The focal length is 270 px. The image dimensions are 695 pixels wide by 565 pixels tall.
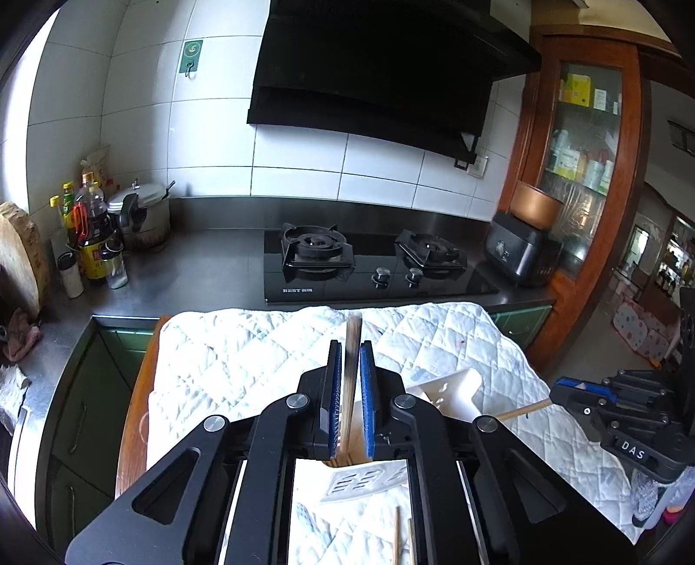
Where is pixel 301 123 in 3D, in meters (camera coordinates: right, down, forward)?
(-0.157, -0.507, 0.746)

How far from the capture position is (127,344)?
17.97 inches

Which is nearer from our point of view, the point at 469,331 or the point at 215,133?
the point at 469,331

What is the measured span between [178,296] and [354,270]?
0.481 metres

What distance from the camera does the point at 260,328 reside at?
1.536ft

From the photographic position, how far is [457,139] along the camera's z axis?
90.5cm

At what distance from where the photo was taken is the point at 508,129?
987 mm

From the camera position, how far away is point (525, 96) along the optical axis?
0.882 m

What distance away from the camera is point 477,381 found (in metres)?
0.263

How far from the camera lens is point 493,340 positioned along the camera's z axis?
1.783 feet

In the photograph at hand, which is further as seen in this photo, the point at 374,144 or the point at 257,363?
the point at 374,144

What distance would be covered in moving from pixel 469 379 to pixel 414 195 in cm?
93.4

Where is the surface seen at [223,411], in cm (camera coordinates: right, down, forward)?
(-17.7, 18.0, 31.0)

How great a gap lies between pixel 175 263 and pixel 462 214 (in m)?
1.193

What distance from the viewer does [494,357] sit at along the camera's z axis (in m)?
0.496

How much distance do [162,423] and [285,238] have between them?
23.27 inches

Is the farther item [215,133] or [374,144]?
[374,144]
